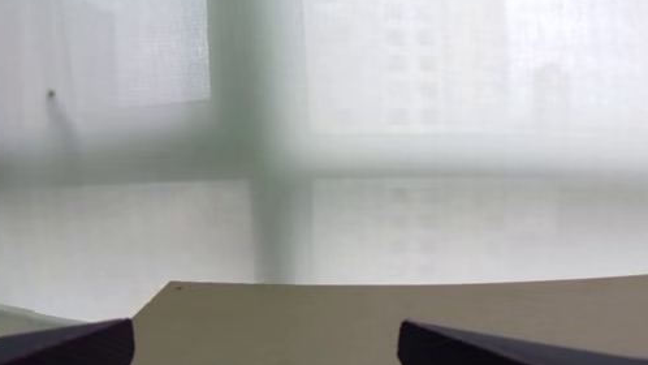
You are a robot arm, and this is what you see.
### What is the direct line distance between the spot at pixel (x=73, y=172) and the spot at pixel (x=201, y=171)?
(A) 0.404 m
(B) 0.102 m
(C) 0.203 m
C

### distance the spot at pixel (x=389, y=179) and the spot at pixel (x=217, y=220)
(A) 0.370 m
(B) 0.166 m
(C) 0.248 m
C

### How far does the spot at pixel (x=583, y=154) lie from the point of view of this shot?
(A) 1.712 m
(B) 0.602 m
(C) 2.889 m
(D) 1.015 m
B

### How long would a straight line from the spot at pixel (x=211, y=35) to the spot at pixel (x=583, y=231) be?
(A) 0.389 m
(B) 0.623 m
B

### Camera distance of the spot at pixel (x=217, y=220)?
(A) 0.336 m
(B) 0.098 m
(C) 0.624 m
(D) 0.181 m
C

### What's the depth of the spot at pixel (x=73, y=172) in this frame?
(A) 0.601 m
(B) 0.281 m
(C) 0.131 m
A

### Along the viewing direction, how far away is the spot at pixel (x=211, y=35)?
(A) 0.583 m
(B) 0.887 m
A

